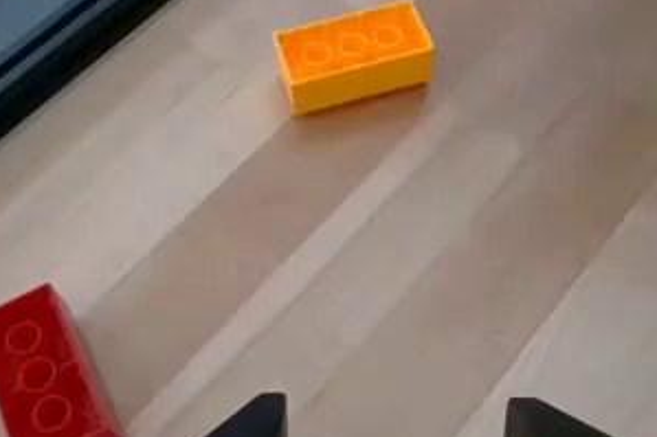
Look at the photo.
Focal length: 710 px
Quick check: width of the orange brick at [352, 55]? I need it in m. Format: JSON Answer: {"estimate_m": 0.038}
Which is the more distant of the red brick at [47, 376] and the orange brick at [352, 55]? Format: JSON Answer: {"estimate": "orange brick"}
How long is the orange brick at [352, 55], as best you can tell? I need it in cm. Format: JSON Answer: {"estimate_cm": 6.8}
